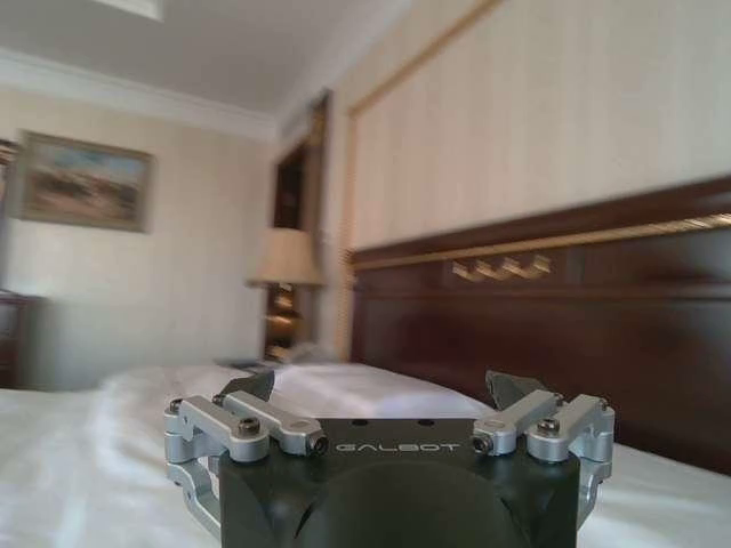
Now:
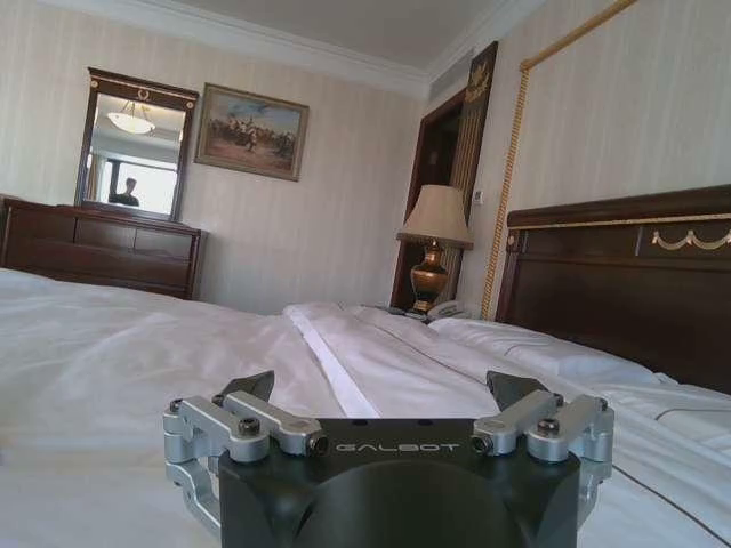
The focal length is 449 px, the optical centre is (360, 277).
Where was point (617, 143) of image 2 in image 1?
[428, 182]
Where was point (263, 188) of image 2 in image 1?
[105, 243]
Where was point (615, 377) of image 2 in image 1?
[436, 411]
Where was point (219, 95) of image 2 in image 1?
[47, 145]
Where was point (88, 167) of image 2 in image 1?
out of view
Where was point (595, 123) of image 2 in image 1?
[410, 165]
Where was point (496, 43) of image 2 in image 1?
[328, 90]
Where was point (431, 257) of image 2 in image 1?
[281, 301]
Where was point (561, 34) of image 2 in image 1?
[377, 83]
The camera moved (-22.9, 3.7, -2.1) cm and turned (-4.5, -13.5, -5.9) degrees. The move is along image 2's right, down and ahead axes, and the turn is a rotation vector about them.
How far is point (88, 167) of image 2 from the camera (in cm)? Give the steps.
In image 1: out of view, so can't triangulate
Depth: about 314.8 cm
